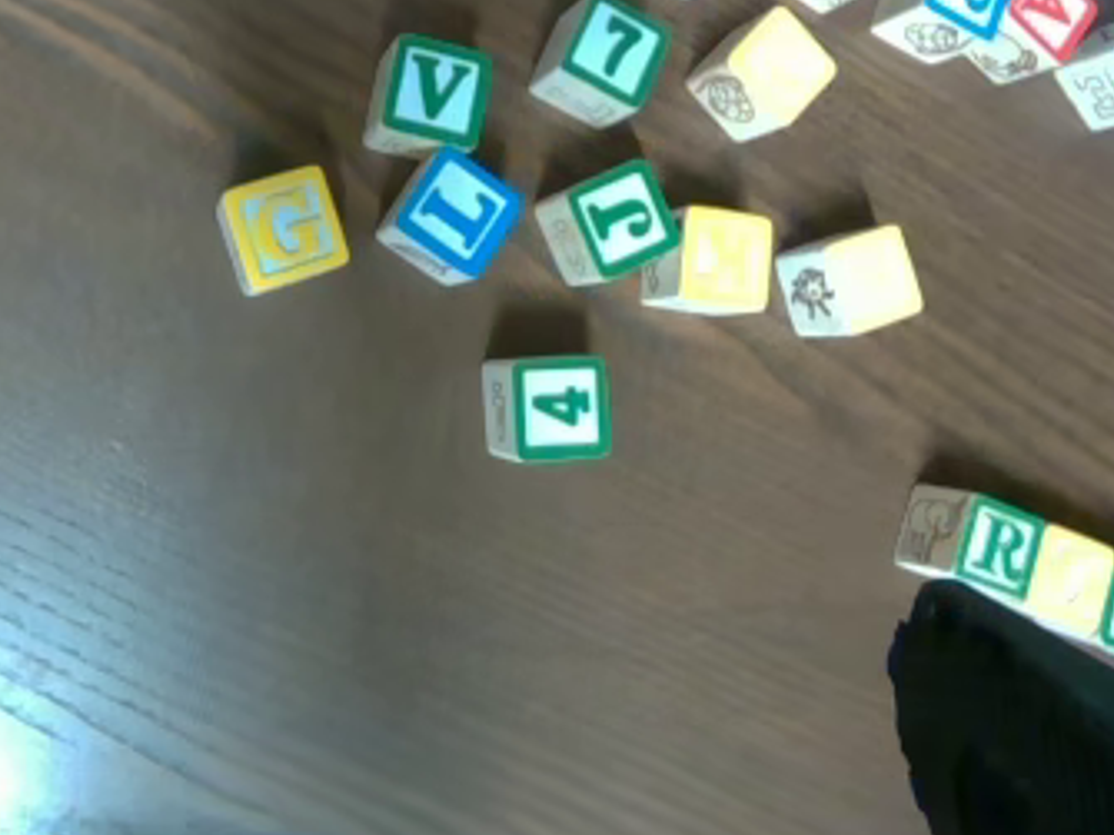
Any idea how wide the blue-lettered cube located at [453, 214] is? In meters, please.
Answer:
0.034
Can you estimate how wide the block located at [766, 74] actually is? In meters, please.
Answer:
0.040
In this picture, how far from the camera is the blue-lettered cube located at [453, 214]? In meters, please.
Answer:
0.322
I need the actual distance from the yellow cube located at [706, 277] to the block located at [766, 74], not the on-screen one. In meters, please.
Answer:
0.070
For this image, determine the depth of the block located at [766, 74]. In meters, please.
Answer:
0.349
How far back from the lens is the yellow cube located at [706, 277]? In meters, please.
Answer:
0.339
